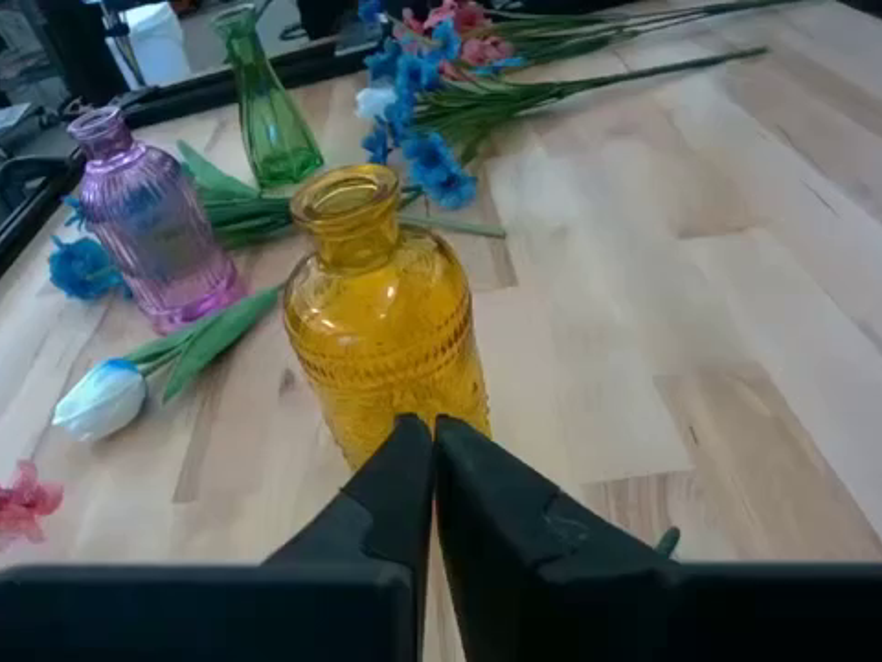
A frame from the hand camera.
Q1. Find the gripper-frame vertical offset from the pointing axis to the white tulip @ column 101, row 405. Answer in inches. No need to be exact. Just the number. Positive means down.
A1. 3

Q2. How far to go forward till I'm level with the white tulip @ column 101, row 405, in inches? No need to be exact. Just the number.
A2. 7

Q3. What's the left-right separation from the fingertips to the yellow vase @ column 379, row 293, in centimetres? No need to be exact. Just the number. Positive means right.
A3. -1

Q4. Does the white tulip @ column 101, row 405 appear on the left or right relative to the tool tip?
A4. left

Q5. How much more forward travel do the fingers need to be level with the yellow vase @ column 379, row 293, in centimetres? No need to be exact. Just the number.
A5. 9

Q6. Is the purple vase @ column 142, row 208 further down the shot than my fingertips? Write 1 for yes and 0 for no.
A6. 0

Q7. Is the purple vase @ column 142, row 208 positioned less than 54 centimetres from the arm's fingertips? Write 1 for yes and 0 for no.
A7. 1

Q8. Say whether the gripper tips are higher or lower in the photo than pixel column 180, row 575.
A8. higher

